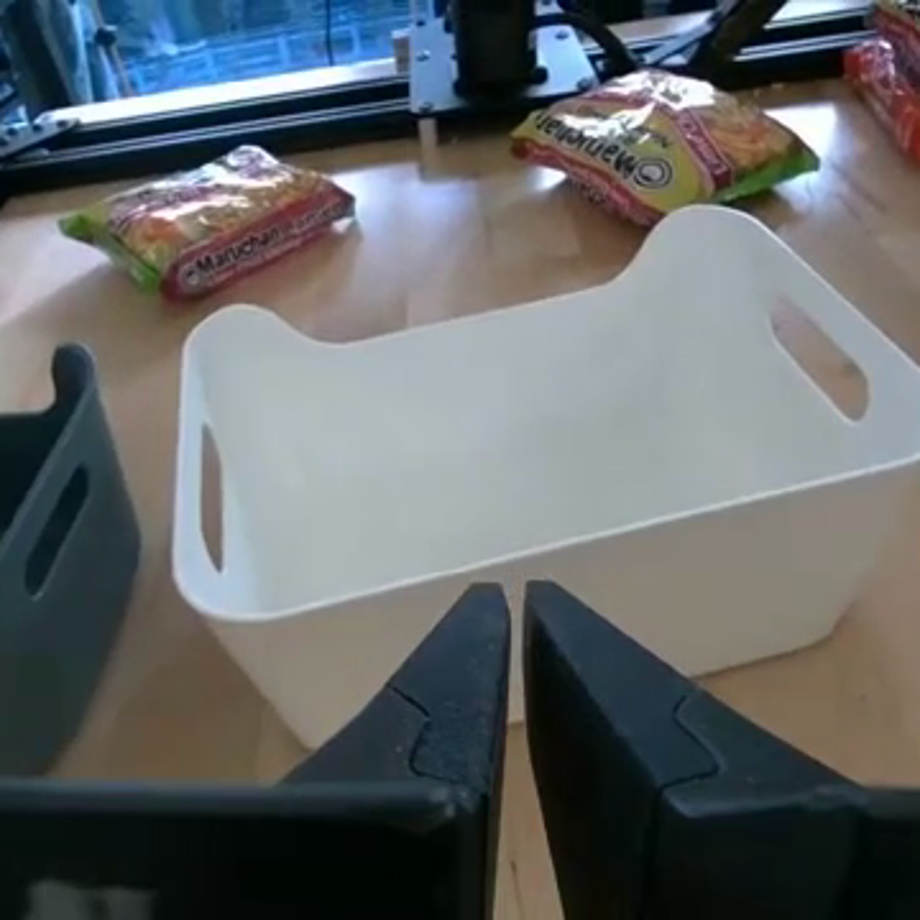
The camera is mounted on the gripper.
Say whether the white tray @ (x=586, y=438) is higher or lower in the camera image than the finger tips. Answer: Higher.
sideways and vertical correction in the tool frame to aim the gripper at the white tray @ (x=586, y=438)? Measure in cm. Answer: 4.9 cm right, 4.3 cm down.
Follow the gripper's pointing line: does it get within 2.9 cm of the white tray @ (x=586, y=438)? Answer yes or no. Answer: No.
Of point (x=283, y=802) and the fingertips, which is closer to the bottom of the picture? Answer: Point (x=283, y=802).
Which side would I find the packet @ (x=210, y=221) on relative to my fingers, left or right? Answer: Left.
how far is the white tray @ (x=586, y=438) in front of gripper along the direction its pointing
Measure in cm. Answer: 21.1 cm.
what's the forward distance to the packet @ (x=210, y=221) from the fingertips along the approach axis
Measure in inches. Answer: 14.4 in.
